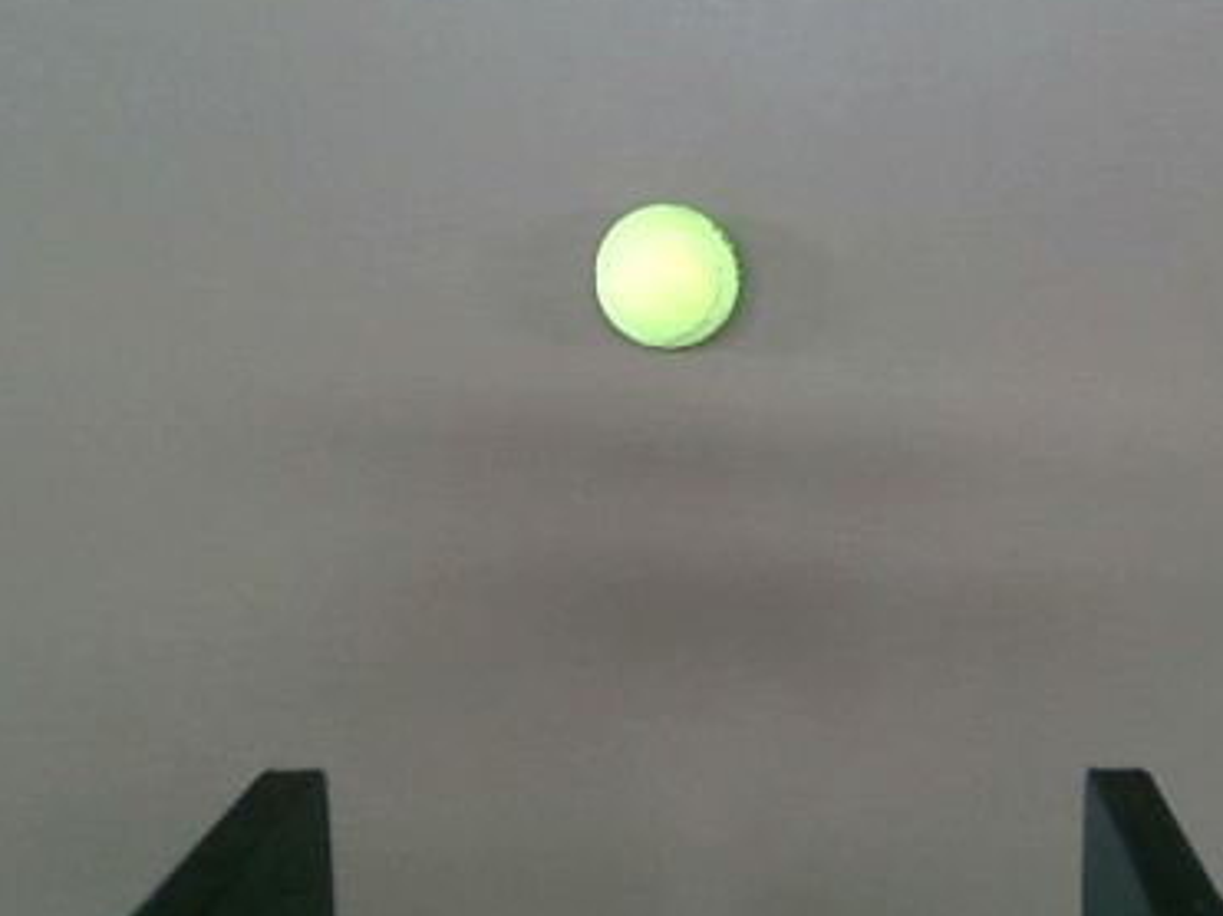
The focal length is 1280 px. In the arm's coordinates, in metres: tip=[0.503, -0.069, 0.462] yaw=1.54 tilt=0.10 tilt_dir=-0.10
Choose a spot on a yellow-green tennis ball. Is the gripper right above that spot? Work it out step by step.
Yellow-green tennis ball: at (667, 278)
Where the gripper would land: (776, 260)
Gap right in the picture ~ -0.047 m
Gap up in the picture ~ 0.001 m
Picture right, in the arm's axes = (cos(yaw), sin(yaw)) = (cos(1.54), sin(1.54)) = (0.031, 1.000)
Picture up, in the arm's axes = (-sin(yaw), cos(yaw)) = (-1.000, 0.031)
Move = gap right * picture right + gap up * picture up = -0.047 * (0.031, 1.000) + 0.001 * (-1.000, 0.031) = (-0.002, -0.047) m
Target = tip + move = (0.503, -0.069) + (-0.002, -0.047) = (0.501, -0.116) m
Length of the move = sqrt((-0.002)**2 + (-0.047)**2) = 0.047 m
Lined up (within 0.02 m)? 0.047 >= 0.02, so no
